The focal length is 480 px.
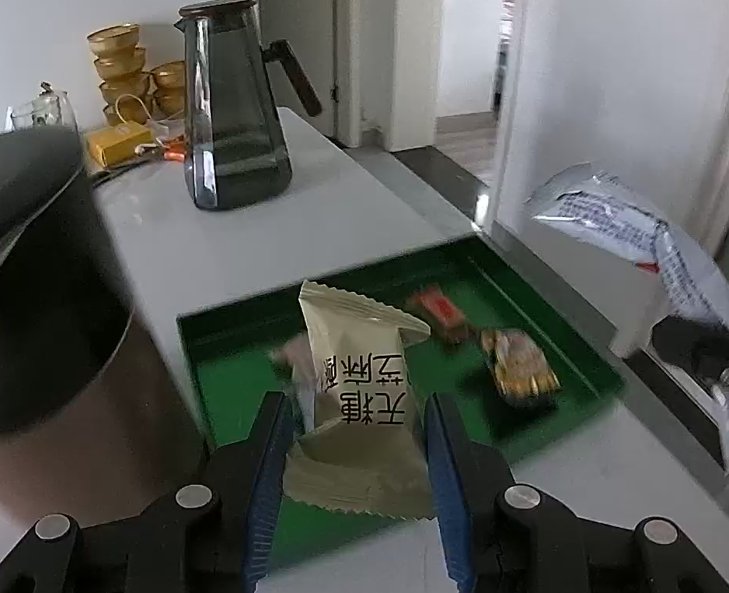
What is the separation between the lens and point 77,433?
16.7 cm

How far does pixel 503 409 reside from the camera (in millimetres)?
351

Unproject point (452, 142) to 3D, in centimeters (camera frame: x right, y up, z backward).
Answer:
(51.6, 89.3, -264.1)

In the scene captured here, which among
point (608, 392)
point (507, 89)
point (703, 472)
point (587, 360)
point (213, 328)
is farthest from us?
point (507, 89)

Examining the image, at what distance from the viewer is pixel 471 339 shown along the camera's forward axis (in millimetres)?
406

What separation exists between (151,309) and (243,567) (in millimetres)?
409

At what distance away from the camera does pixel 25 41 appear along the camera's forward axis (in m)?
0.62

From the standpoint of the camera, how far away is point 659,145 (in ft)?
3.52

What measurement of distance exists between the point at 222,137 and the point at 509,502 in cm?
52.3

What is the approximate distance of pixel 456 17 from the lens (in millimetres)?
2246

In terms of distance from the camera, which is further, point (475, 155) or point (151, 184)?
point (475, 155)

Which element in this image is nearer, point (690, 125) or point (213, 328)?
point (213, 328)

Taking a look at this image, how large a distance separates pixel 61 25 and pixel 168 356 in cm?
71.7

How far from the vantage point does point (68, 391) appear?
0.16 m

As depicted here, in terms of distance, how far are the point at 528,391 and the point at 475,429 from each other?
4.9 cm

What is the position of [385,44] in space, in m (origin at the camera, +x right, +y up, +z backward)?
(0.112, 1.250, -2.143)

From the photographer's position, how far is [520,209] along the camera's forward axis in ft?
5.57

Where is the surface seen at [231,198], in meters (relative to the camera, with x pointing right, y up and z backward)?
(-0.160, 0.117, -0.551)

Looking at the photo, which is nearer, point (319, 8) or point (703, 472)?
point (703, 472)

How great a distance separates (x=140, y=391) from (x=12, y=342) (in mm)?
79

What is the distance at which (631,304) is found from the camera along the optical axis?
1.34m

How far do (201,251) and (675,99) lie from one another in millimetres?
1193

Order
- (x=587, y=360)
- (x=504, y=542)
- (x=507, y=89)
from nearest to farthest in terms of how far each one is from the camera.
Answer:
(x=504, y=542)
(x=587, y=360)
(x=507, y=89)
